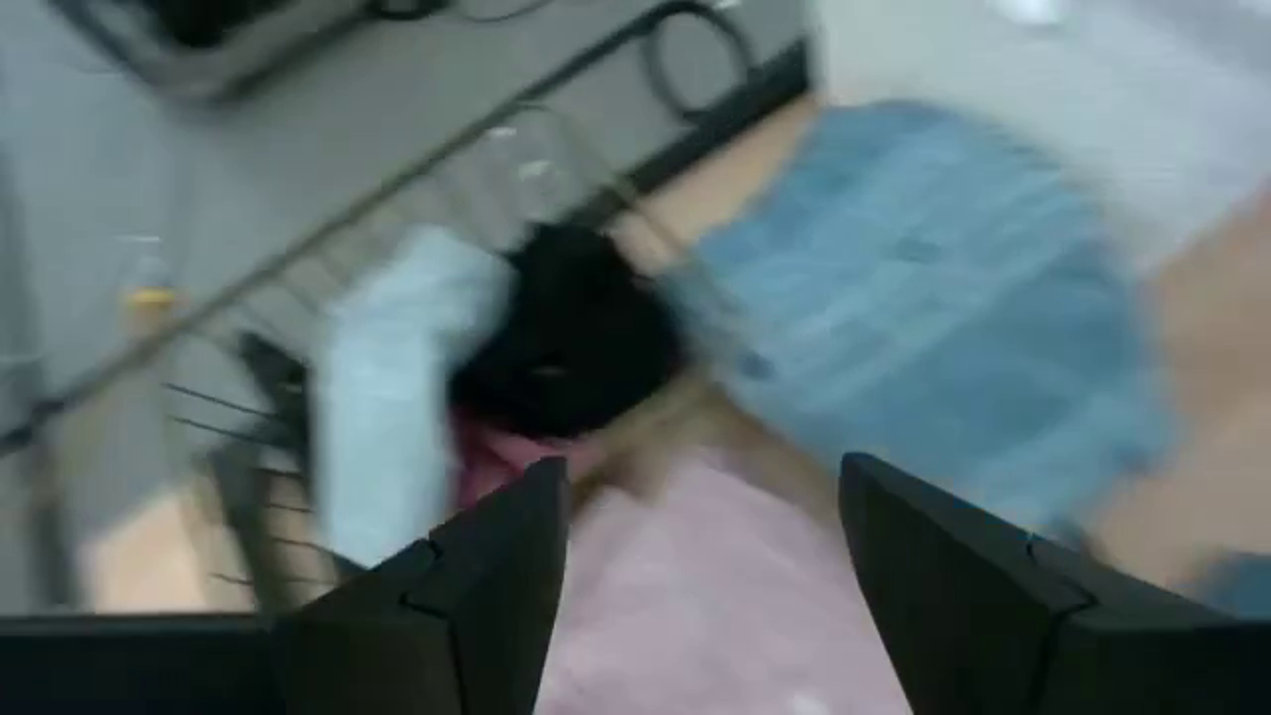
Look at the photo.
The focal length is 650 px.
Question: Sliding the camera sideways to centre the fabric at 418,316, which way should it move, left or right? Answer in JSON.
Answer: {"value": "left"}

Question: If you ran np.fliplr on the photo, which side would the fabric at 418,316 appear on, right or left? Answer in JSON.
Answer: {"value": "right"}

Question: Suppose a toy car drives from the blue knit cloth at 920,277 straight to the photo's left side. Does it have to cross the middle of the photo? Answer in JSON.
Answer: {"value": "yes"}

